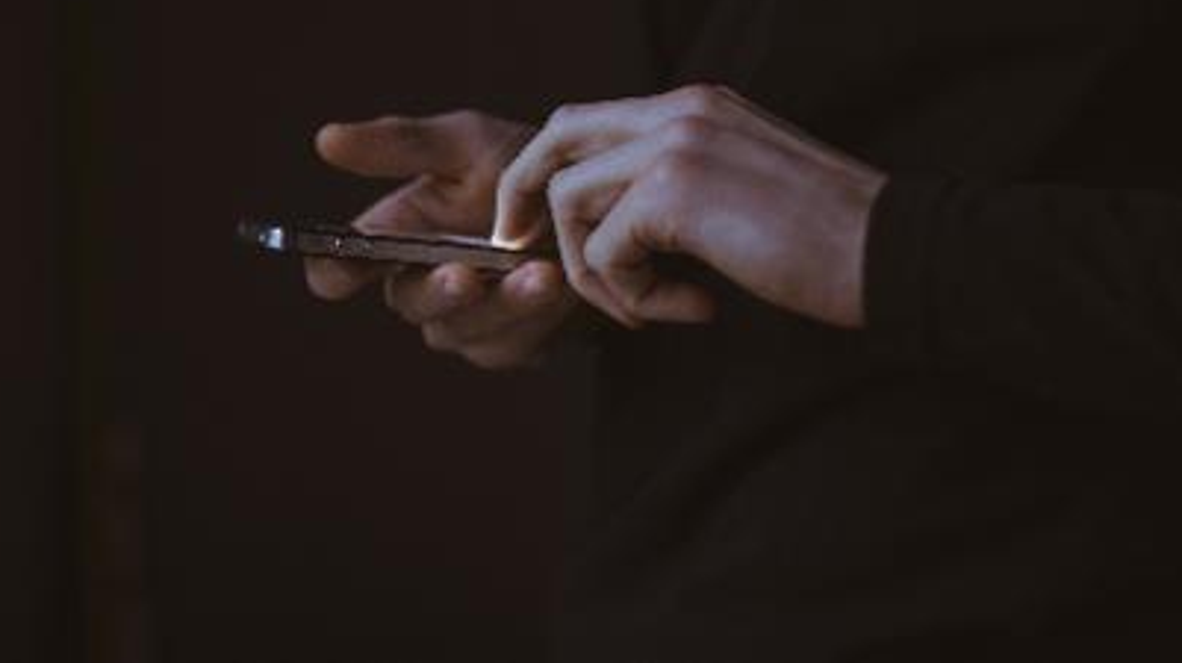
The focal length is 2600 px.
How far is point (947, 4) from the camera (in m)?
1.045
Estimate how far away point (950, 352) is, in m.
0.961
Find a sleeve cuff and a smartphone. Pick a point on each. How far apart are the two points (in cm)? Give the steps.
Sleeve cuff: pixel (903, 266), depth ~ 95.7 cm
Smartphone: pixel (381, 246), depth ~ 114.9 cm
Difference in the image plane ~ 20.2 cm
Depth difference = 114.9 - 95.7 = 19.2 cm
Total distance = sqrt(difference in the image plane**2 + depth difference**2) = sqrt(20.2**2 + 19.2**2) = 27.9 cm
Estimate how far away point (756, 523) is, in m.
1.069
